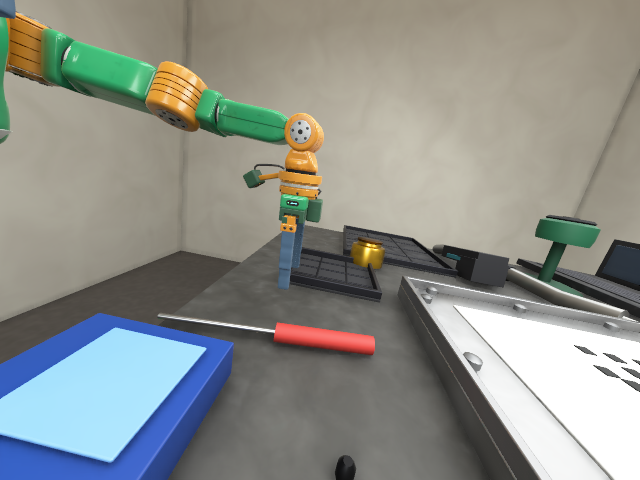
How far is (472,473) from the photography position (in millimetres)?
206

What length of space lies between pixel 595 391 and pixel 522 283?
0.57 m

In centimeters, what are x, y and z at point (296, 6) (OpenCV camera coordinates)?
(-19.5, -193.5, 191.0)

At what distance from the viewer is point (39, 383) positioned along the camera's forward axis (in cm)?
17.2

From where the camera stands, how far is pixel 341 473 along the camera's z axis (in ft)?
0.59

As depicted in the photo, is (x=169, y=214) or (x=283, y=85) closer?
(x=283, y=85)

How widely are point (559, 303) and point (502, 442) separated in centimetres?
69.3

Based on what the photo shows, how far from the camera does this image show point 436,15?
1834 millimetres

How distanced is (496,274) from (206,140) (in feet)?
8.12

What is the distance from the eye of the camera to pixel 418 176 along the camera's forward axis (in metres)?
2.12

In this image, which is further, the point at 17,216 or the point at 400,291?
the point at 17,216

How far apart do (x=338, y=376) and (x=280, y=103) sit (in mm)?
2319

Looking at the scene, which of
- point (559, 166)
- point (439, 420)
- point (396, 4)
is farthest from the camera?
point (559, 166)

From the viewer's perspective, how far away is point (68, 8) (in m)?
1.22

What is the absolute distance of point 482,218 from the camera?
84.53 inches

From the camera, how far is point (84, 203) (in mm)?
1480

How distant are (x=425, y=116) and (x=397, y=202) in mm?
762

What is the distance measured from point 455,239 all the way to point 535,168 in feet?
2.86

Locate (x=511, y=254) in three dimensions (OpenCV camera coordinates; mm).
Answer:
(1824, 138, 2196)

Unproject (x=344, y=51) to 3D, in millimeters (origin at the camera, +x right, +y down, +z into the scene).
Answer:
(207, -1595, 1950)

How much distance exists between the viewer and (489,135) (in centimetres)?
198.8

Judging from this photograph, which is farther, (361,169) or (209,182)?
(209,182)

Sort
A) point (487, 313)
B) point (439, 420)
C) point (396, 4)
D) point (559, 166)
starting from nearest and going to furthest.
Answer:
point (439, 420), point (487, 313), point (396, 4), point (559, 166)
